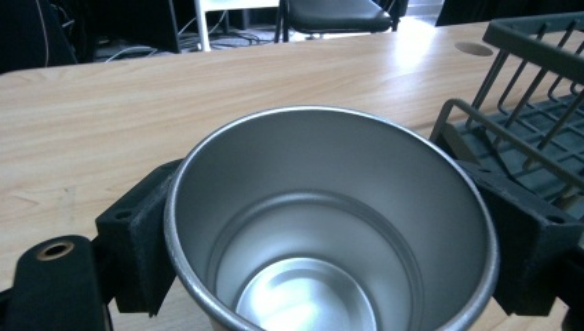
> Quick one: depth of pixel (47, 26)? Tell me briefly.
Maybe 0.977 meters.
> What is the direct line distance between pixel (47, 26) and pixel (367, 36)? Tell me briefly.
roughly 1.103 meters
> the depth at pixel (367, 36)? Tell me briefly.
Roughly 0.419 meters.
